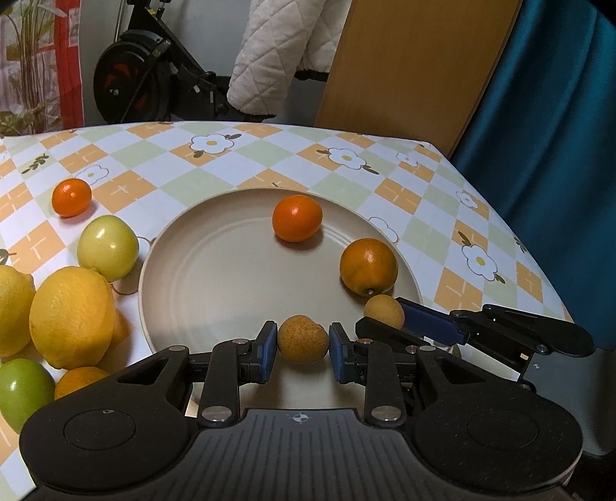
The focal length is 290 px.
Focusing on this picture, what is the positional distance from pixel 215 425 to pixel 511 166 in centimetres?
64.0

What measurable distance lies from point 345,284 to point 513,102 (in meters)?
0.543

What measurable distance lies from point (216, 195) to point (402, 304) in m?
0.162

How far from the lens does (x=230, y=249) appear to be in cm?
21.7

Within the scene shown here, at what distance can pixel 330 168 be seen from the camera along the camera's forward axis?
34.1 cm

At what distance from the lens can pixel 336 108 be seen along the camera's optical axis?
54.9 centimetres

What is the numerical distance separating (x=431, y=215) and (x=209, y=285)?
270 millimetres

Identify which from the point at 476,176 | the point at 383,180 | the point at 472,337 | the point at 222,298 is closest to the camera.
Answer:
the point at 472,337

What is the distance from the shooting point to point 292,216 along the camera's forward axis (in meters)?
0.218

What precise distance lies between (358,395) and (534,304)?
277 mm

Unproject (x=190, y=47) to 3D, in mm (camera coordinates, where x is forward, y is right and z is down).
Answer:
(967, -498, -964)

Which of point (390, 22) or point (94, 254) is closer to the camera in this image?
point (94, 254)

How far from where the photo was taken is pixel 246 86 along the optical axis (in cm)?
63.5

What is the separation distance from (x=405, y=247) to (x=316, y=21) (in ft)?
2.041

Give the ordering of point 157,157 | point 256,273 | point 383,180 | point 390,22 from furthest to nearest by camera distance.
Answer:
1. point 390,22
2. point 383,180
3. point 157,157
4. point 256,273

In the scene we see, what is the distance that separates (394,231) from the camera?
0.287 m

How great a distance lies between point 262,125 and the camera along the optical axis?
394 mm

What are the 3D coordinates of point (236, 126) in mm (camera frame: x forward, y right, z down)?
(372, -92, -191)

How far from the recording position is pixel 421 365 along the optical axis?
0.281 feet

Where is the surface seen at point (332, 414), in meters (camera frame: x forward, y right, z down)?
(0.061, 0.008, 0.036)

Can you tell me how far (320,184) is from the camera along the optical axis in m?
0.312

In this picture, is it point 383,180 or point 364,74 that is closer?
point 383,180

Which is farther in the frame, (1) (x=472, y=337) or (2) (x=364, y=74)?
(2) (x=364, y=74)
